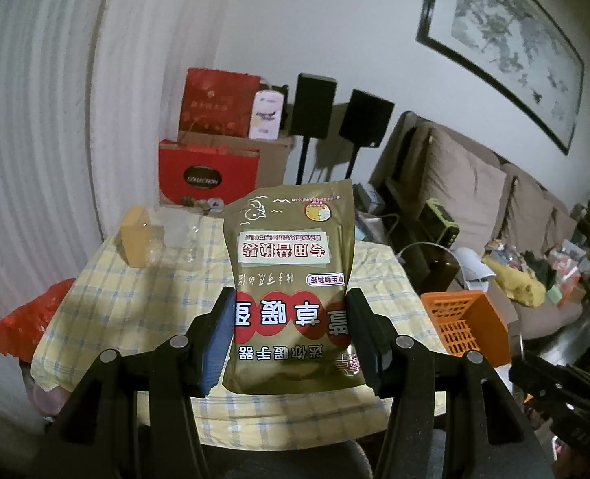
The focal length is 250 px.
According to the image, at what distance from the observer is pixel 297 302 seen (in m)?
0.115

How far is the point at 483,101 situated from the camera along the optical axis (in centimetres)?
92.7

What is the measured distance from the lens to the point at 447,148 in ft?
2.894

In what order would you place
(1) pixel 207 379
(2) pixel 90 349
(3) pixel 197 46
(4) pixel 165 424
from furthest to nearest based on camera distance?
(3) pixel 197 46 → (2) pixel 90 349 → (1) pixel 207 379 → (4) pixel 165 424

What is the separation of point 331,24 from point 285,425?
4.185ft

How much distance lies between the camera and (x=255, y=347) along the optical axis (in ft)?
0.340

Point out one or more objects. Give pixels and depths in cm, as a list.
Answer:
- gold pouch (293, 260): 12.6 cm

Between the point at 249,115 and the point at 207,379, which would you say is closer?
the point at 207,379

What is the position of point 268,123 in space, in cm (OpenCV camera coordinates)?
(-8.5, -37.2, 73.9)

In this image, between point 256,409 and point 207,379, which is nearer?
point 207,379

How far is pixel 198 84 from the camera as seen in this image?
609 mm

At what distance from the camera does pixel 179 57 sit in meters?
0.495

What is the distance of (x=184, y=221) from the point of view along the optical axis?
376mm

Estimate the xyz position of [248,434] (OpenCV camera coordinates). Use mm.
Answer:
(-47, 201, 197)

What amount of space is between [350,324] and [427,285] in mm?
625

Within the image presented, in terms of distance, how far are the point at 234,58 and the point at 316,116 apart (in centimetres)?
50.3

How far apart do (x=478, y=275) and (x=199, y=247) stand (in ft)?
2.919

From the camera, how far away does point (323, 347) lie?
10.6cm
